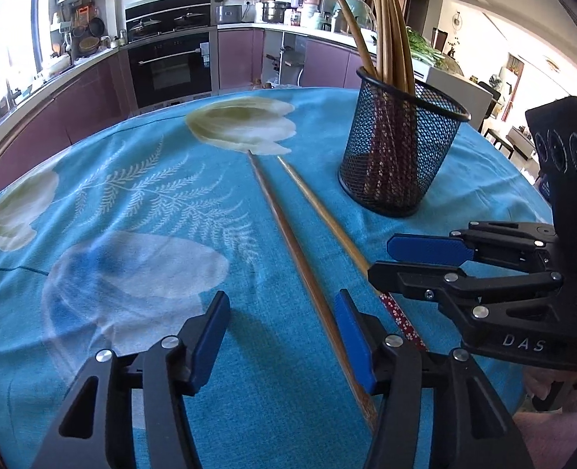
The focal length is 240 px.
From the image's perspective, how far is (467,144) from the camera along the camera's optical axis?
1.030ft

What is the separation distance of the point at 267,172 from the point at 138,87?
91.93 inches

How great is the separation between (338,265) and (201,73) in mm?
2397

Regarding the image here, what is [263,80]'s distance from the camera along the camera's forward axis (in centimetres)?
178.2

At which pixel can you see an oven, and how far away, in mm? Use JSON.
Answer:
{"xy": [171, 69], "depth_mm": 1610}

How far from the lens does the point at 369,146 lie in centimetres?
16.0

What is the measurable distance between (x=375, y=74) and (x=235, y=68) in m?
2.375

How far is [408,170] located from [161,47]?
2352 millimetres

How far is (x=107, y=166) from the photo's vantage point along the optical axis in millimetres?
179

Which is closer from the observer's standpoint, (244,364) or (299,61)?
(244,364)

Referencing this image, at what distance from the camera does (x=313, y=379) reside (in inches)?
4.13

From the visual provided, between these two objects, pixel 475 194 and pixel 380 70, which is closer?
pixel 380 70

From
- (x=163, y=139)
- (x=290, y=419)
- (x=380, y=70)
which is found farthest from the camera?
(x=163, y=139)

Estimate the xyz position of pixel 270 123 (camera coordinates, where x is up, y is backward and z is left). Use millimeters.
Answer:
(127, -254, 20)

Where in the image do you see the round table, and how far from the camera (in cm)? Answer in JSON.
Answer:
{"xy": [85, 201], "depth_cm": 15.9}

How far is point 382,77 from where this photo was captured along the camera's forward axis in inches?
5.88

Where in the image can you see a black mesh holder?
(396, 154)

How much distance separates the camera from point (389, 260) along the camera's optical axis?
155mm

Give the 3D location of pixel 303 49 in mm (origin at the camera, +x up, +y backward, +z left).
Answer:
(1194, -1206, -107)

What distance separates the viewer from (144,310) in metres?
0.117
